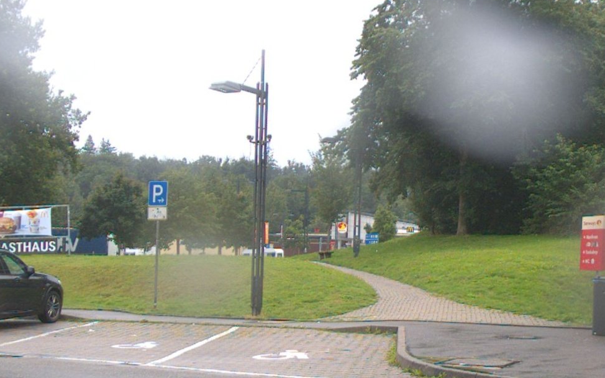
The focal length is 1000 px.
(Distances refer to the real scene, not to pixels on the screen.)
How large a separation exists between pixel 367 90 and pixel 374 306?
73.4 ft

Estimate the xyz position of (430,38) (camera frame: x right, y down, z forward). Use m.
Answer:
(6.17, -6.92, 48.72)

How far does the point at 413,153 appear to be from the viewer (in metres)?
50.8

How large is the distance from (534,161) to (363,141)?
7457 millimetres

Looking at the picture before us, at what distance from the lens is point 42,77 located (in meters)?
56.9

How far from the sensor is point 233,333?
63.8ft

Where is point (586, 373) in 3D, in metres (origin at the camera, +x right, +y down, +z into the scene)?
(3.25, 2.01, 11.30)

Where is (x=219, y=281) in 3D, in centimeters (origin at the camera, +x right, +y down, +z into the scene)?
(-230, 245, 2783)

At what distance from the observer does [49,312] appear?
2282 centimetres

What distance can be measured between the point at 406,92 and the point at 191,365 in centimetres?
2893

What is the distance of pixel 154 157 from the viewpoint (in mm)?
25453

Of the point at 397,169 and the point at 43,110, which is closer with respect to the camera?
the point at 397,169

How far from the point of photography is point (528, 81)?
41251mm

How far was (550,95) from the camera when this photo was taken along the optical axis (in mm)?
51068

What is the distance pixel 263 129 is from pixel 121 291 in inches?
328

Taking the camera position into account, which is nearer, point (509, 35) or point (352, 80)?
point (509, 35)

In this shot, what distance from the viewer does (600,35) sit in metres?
42.0

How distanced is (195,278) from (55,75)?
127ft

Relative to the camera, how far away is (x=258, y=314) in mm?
23095

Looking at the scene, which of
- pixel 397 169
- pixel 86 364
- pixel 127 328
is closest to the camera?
pixel 86 364

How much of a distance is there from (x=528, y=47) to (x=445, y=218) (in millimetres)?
11425

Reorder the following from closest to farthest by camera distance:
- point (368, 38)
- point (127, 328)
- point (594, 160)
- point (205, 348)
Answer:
1. point (205, 348)
2. point (127, 328)
3. point (594, 160)
4. point (368, 38)

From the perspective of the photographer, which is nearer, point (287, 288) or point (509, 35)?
point (287, 288)
